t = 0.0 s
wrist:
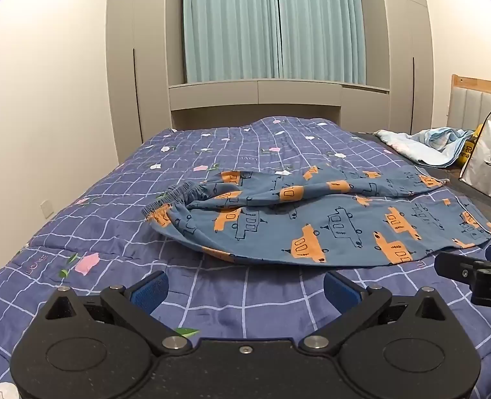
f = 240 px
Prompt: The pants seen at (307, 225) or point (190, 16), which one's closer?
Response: pants seen at (307, 225)

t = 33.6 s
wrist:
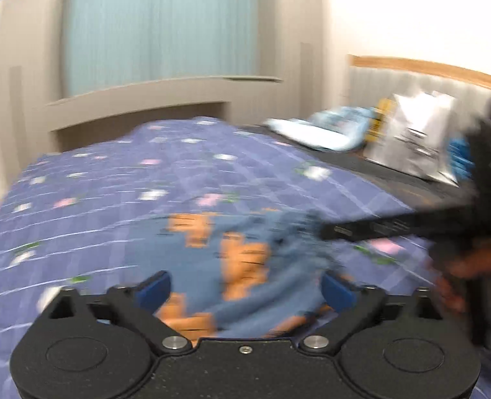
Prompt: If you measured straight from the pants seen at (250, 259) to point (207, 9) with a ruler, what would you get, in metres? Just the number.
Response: 2.4

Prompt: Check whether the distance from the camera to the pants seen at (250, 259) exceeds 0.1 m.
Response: yep

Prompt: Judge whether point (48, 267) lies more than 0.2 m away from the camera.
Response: yep

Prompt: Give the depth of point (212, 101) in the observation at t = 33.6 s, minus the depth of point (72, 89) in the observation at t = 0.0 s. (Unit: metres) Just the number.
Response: 0.5

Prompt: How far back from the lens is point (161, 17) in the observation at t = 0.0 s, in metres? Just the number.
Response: 1.5

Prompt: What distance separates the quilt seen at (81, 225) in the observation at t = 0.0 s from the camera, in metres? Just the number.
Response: 0.4

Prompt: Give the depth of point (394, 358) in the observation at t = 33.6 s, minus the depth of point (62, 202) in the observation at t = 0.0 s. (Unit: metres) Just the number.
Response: -1.2

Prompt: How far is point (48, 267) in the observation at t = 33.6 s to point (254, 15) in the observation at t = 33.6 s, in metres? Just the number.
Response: 2.6

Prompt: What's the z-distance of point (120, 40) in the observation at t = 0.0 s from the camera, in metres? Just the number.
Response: 1.5

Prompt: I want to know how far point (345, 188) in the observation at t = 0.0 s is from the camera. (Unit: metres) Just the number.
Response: 0.4

